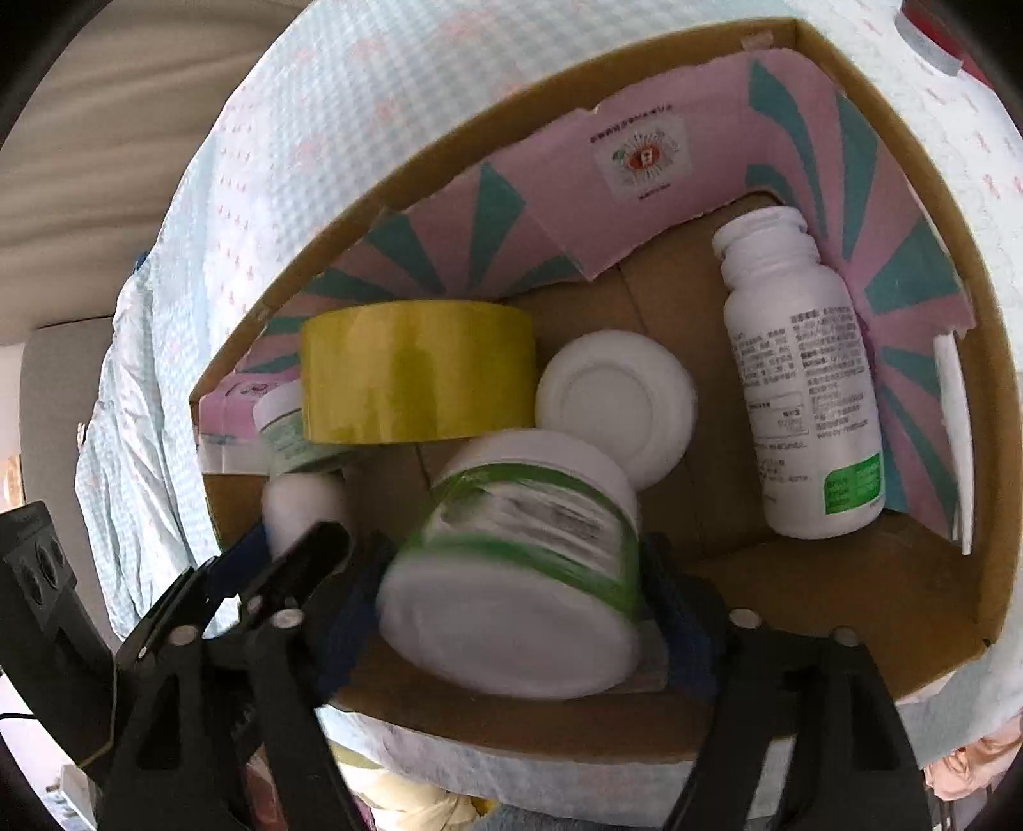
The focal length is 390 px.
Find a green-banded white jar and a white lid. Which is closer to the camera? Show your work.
Green-banded white jar: pixel (517, 562), depth ≈ 7.3 cm
White lid: pixel (616, 403), depth ≈ 11.3 cm
Depths: 7.3 < 11.3
Answer: green-banded white jar
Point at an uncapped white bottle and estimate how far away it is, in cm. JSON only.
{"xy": [804, 396], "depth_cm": 8.9}
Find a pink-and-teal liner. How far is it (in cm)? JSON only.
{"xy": [639, 192], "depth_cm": 10.5}
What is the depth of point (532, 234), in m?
0.119
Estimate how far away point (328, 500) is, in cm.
16.7
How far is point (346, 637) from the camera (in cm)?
7.4
